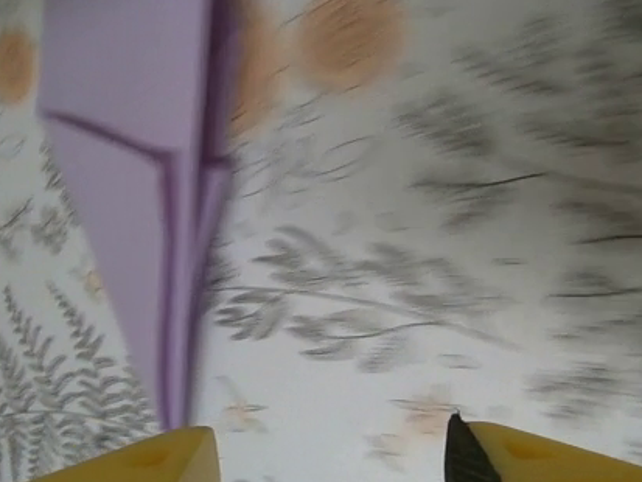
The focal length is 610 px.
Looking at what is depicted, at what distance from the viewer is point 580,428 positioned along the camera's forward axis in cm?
13.3

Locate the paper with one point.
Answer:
(123,50)

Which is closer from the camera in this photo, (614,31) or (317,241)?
(614,31)

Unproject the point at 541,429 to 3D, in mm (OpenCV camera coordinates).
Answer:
(50, 43, 137)

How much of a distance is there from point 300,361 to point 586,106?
0.099 metres

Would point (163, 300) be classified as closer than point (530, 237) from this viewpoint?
No

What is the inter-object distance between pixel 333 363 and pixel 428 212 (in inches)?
1.96

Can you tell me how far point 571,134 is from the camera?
0.416ft

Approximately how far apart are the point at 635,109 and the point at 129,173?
0.150 metres

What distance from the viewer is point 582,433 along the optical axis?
0.435 feet

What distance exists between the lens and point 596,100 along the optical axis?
12.3 centimetres

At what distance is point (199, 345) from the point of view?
0.630 ft

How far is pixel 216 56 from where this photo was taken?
176 mm

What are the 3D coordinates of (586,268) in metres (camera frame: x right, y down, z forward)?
(0.057, 0.006, 0.128)

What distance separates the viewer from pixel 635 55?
0.389ft

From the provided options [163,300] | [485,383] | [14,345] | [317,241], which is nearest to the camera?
[485,383]

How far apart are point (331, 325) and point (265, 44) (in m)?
0.079

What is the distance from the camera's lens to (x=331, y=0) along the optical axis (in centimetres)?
15.4
